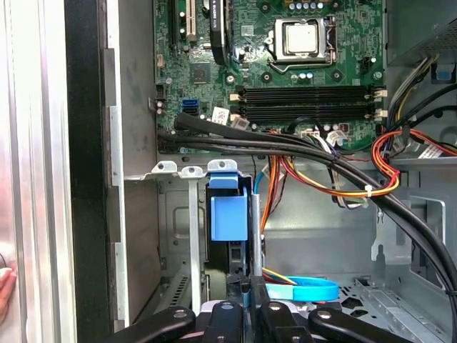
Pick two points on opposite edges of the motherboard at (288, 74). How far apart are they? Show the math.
Actual span ~ 24.4 cm
Edges: (156, 74), (383, 74)
Span in pixels = 383 - 156 = 227 px
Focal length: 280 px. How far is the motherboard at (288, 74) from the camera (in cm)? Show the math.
Distance from the camera = focal length * actual span / span in pixels = 280 * 24.4 / 227 = 30.1 cm
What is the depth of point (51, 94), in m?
0.33
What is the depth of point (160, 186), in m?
0.32
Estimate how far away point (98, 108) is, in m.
0.15
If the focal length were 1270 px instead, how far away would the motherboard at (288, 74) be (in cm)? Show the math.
Distance from the camera = focal length * actual span / span in pixels = 1270 * 24.4 / 227 = 136.5 cm
